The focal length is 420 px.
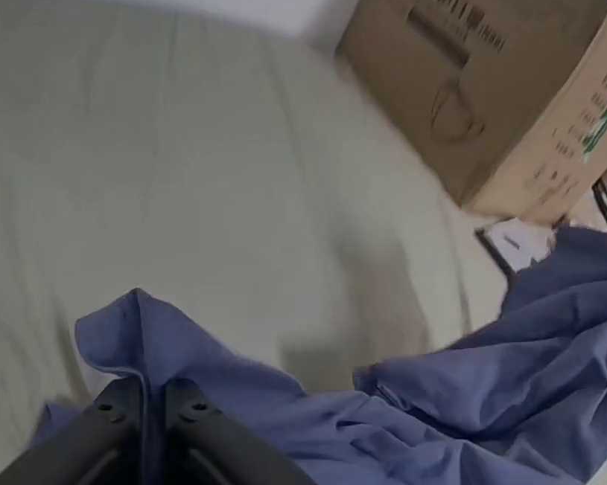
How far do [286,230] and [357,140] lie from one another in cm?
33.4

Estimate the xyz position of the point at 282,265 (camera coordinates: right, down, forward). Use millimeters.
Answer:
(-23, 26, 476)

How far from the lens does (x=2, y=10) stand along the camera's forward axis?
0.52 meters

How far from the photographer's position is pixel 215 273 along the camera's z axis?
42.1 centimetres

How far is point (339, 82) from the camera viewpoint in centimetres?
93.0

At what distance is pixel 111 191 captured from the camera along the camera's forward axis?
411 mm

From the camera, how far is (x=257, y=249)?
471 millimetres

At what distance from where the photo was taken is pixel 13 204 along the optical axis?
336mm

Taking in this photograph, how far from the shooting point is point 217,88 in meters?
0.65

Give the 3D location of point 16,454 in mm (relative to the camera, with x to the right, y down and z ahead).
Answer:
(-185, 159, 226)

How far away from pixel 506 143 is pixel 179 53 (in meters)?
0.62

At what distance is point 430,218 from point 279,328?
16.10 inches

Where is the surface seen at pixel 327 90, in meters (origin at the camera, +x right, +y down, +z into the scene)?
(0.062, -0.314, 0.864)

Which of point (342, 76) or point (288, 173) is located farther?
point (342, 76)

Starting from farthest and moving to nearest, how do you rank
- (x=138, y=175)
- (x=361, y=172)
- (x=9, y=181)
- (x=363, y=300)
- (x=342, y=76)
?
(x=342, y=76)
(x=361, y=172)
(x=363, y=300)
(x=138, y=175)
(x=9, y=181)

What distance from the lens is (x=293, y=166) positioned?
23.93 inches

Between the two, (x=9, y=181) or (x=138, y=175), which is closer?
(x=9, y=181)

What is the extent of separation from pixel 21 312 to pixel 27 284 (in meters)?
0.03

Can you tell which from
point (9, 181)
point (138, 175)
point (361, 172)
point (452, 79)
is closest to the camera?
point (9, 181)

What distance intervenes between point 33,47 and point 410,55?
79.5cm

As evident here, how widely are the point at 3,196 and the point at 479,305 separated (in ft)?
2.18

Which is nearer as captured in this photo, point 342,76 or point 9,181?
point 9,181

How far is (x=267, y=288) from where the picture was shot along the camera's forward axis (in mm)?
444
